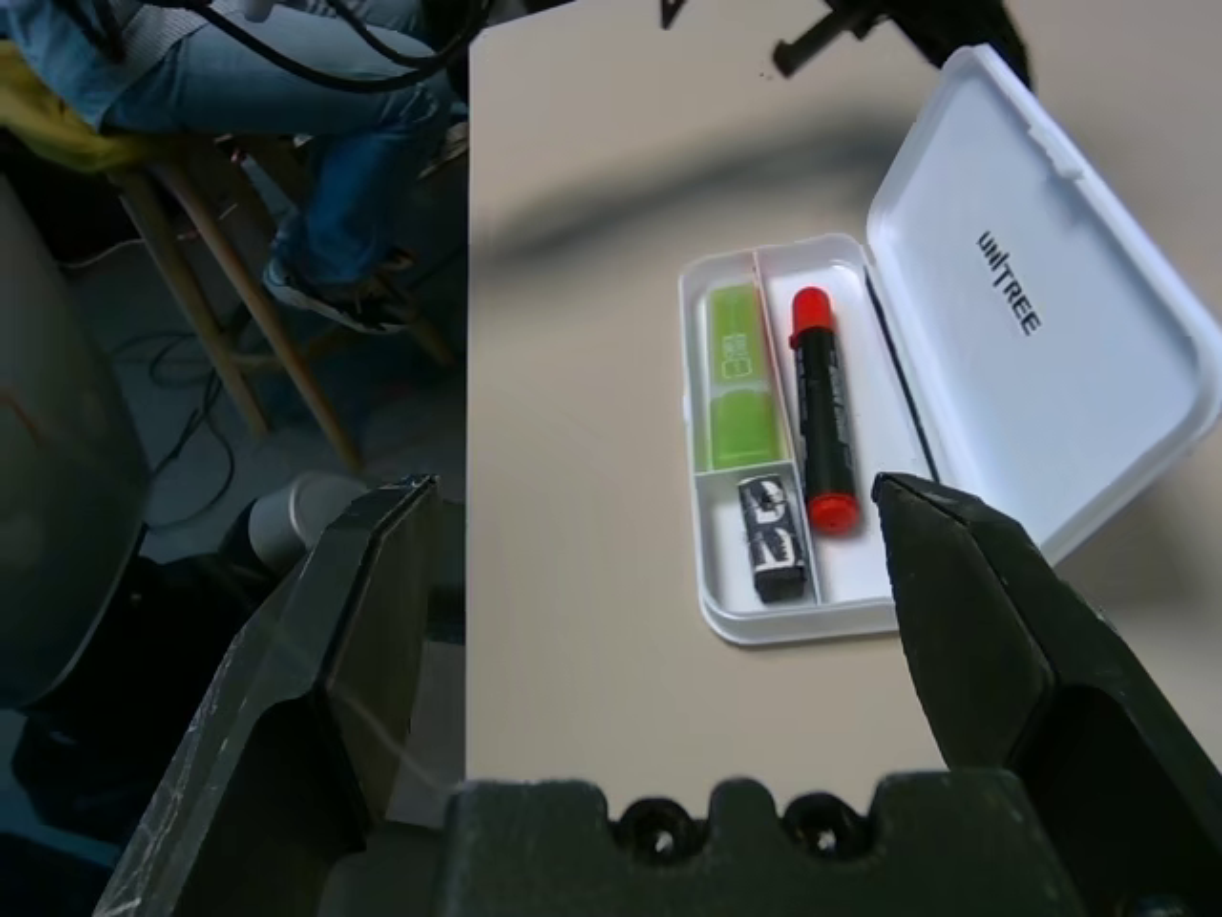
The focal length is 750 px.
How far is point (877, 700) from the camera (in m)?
0.22
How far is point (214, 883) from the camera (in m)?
0.06
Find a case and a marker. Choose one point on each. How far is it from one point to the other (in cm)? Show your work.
Case: at (1033, 358), depth ≈ 23.1 cm
Marker: at (829, 472), depth ≈ 26.4 cm
Gap in the image plane ≈ 6.5 cm
Depth gap = 26.4 - 23.1 = 3.3 cm
Total distance = √(gap in the image plane² + depth gap²) = √(6.5² + 3.3²) = 7.3 cm
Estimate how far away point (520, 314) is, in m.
0.39
